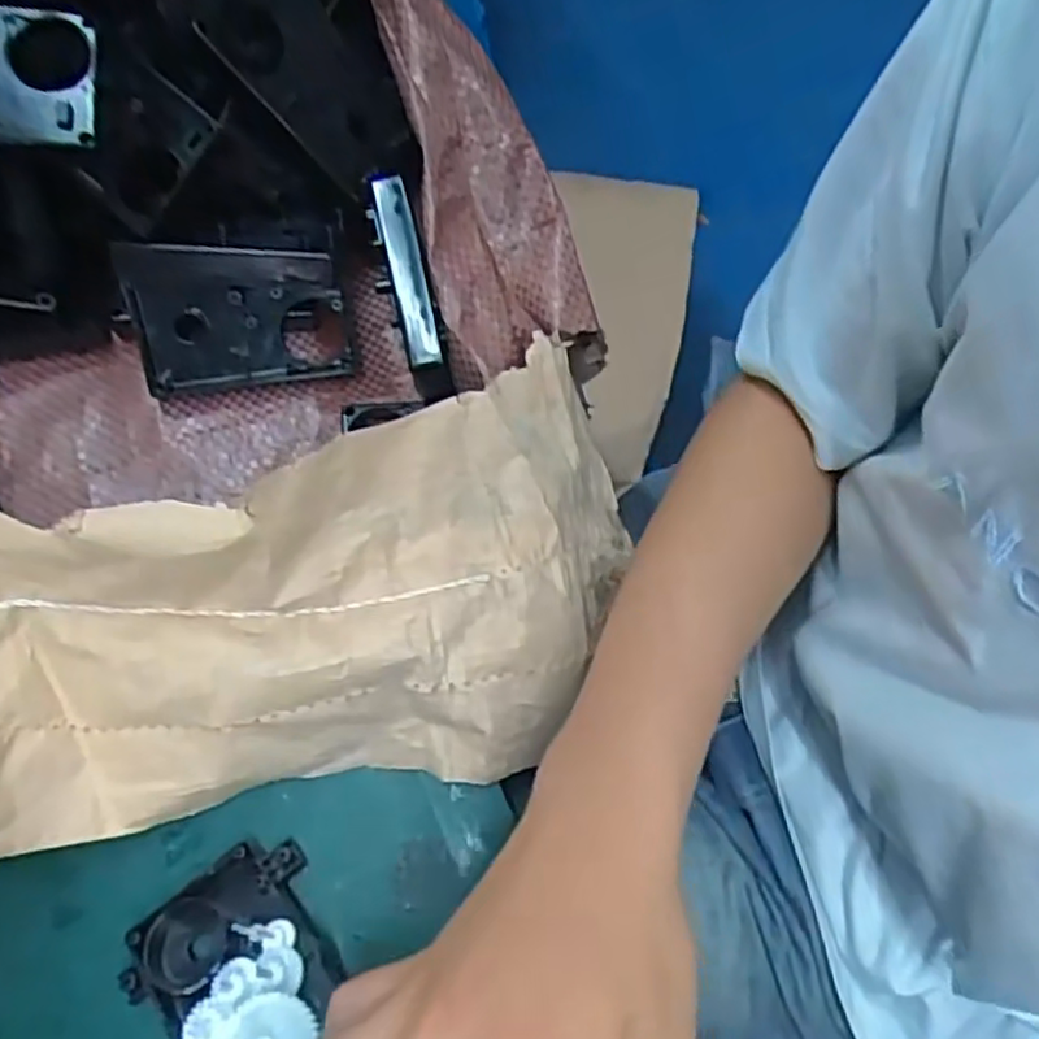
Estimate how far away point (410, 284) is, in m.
0.396
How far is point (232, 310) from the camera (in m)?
0.406
